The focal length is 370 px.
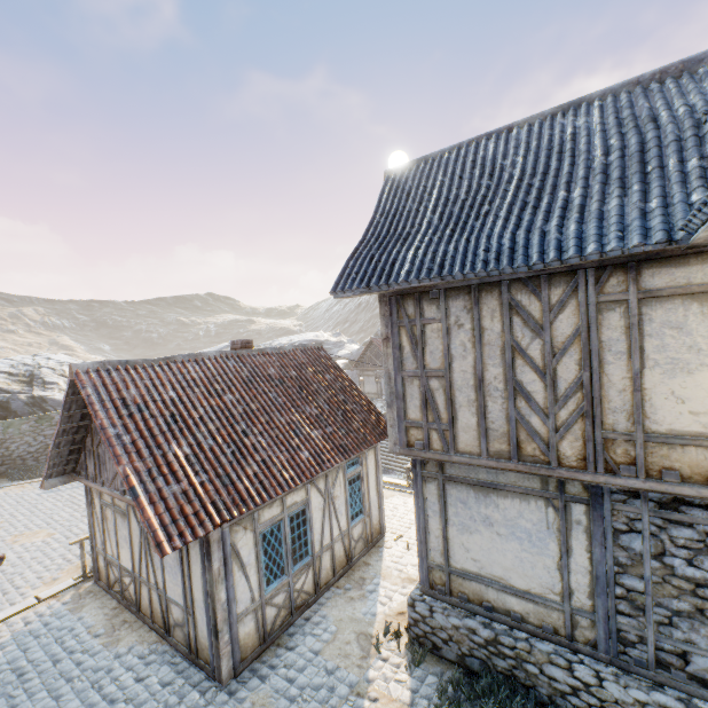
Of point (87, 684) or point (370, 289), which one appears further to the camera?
point (87, 684)

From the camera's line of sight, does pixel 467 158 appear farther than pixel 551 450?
Yes

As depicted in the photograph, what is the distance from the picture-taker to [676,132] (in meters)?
4.99

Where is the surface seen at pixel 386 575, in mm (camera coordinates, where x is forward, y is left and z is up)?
(9519, -838, -5710)

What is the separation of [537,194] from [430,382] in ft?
11.2

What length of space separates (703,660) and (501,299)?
18.2ft

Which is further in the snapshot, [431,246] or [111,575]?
[111,575]

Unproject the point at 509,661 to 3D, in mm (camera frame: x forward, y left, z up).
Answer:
(6301, -2632, -5217)

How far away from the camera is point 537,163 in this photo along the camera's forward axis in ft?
20.4

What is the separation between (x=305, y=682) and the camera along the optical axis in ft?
22.1

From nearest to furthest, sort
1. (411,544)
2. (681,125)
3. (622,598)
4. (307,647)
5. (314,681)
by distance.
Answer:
(681,125)
(622,598)
(314,681)
(307,647)
(411,544)

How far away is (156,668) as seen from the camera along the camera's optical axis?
7224mm

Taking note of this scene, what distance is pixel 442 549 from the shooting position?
7070mm

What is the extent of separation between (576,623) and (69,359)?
42.9 metres

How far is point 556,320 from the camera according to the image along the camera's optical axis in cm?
514

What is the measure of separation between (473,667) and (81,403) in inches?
375

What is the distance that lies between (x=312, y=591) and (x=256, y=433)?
395 cm

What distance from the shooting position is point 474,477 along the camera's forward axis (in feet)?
21.6

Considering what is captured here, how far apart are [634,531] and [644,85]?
6903mm

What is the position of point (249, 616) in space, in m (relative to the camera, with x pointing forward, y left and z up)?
(7.21, 2.06, -5.14)

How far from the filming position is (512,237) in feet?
17.4

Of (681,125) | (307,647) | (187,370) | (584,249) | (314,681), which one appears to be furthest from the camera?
(187,370)

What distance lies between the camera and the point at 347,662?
23.2 ft
